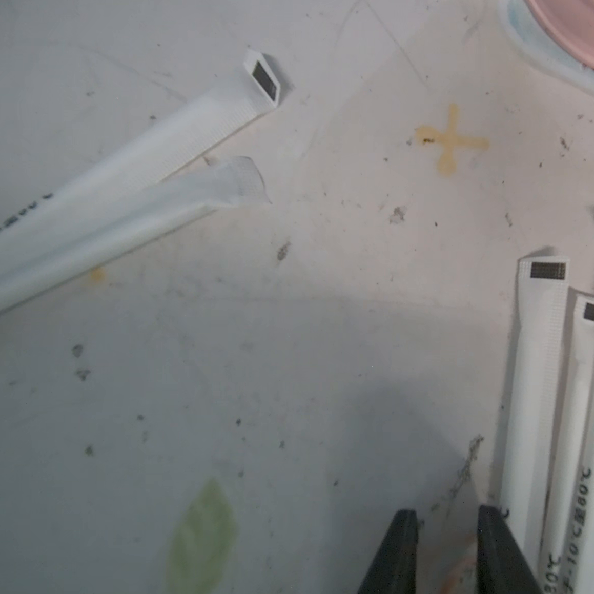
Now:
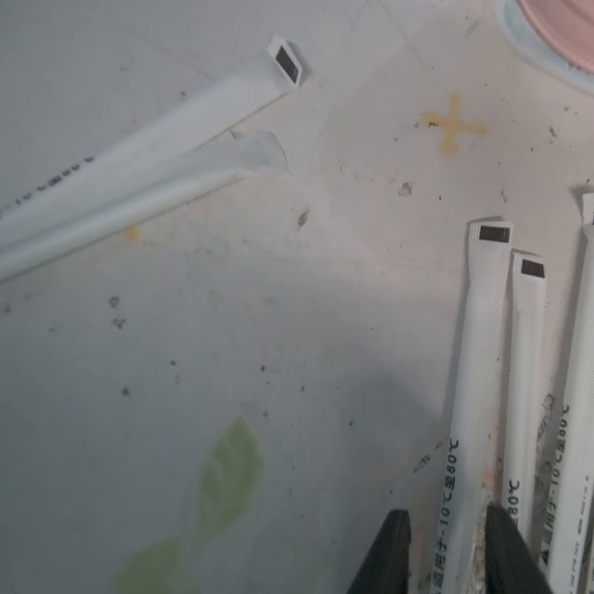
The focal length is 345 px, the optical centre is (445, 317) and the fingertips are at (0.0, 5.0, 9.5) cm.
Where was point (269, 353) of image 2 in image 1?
[246, 405]
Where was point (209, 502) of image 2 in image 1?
[179, 573]
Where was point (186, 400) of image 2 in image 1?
[154, 459]
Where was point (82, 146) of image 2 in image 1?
[40, 178]
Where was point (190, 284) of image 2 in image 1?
[159, 329]
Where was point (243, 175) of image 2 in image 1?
[216, 207]
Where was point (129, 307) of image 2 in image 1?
[94, 357]
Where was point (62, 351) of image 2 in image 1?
[22, 408]
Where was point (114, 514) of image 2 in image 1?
[76, 588]
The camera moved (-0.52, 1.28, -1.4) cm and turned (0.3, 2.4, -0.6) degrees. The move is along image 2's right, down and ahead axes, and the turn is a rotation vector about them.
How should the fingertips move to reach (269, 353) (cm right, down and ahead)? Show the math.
Same point in image 1: (246, 405)
Lens distortion: small
Corrected for the turn = (246, 405) rotated by (-0.3, -2.4, 0.6) degrees = (225, 407)
Disparity in y = 407 - 353 = 54 px
Pixels from centre = 407 - 317 = 90 px
Depth = (focal length × move down - pixels from centre × move ahead) / disparity = (345 × 1.28 - 90 × (-1.4)) / 54 = (441.6 - (-126)) / 54 = 567.6 / 54 = 10.5 cm
Right of the camera = (x - centre x) × depth / focal length = (269 - 445) × 10.5 / 345 = -5.4 cm
Down from the camera = (y - centre y) × depth / focal length = (353 - 317) × 10.5 / 345 = 1.1 cm
Offset = (right, down, depth) - fingertips = (-5.4, 1.1, 10.5) - (0.0, 5.0, 9.5) = (-5.4, -3.9, 1.0) cm
Would closing now pinch that exact spot? no
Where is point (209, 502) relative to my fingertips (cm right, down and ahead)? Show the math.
Same point in image 1: (179, 573)
Lens distortion: small
Corrected for the turn = (179, 573) rotated by (-0.3, -2.4, 0.6) degrees = (151, 582)
Disparity in y = 582 - 502 = 80 px
Pixels from centre = 582 - 317 = 265 px
Depth = (focal length × move down - pixels from centre × move ahead) / disparity = (345 × 1.28 - 265 × (-1.4)) / 80 = (441.6 - (-371)) / 80 = 812.6 / 80 = 10.2 cm
Right of the camera ≈ -7.0 cm
Down from the camera ≈ 5.1 cm
Offset = (right, down, depth) - fingertips = (-7.0, 5.1, 10.2) - (0.0, 5.0, 9.5) = (-7.0, 0.1, 0.7) cm
Would closing now pinch that exact spot? no
